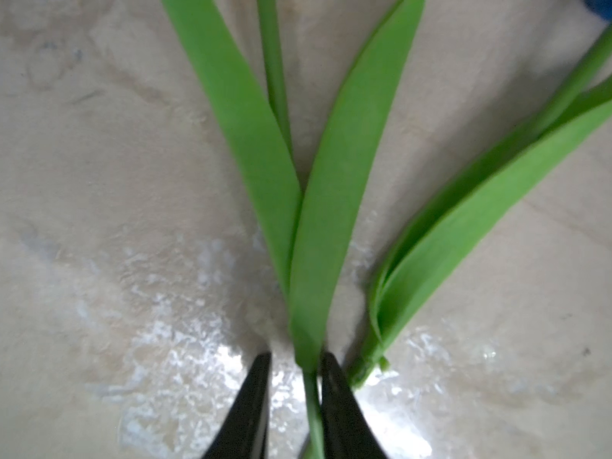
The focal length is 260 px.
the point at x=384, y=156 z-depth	0.085 m
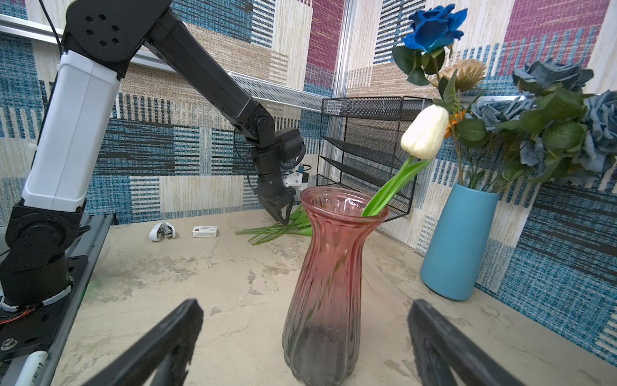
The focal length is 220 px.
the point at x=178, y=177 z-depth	0.681 m
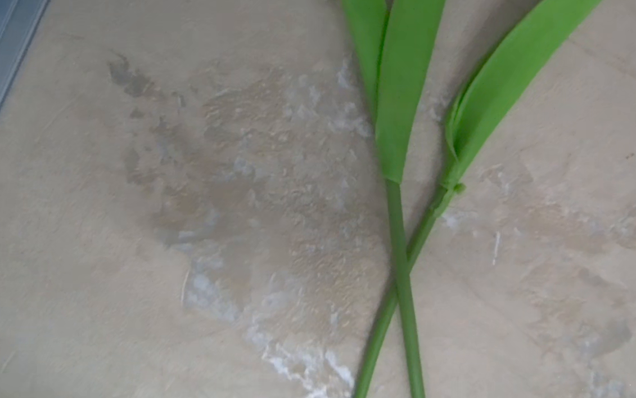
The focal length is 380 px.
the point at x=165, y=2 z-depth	0.153 m
